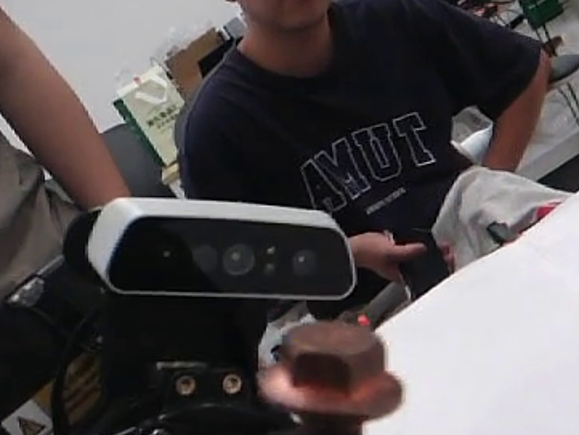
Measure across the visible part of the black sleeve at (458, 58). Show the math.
Physical span ≈ 11.3 cm
Edge pixels: (446, 87), (477, 17)
Apparent span = sqrt((477 - 446)^2 + (87 - 17)^2) = 77 px
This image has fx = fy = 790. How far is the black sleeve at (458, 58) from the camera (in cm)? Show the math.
Depth = focal length * physical span / apparent span = 790 * 11.3 / 77 = 115.9 cm
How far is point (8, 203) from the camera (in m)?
0.72
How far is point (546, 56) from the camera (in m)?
1.25
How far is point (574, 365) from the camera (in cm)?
50.1
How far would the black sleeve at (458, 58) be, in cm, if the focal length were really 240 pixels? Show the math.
Depth = focal length * physical span / apparent span = 240 * 11.3 / 77 = 35.2 cm
